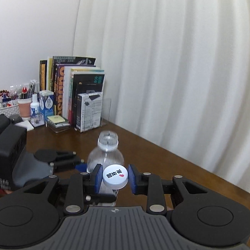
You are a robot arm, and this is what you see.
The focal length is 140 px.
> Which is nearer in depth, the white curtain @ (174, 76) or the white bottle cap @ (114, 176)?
The white bottle cap.
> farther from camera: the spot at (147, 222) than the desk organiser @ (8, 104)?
No.
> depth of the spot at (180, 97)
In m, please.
0.499m.
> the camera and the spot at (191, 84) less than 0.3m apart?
No.
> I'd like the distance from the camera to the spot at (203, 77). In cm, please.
43.2cm.
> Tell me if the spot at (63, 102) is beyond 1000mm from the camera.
No.
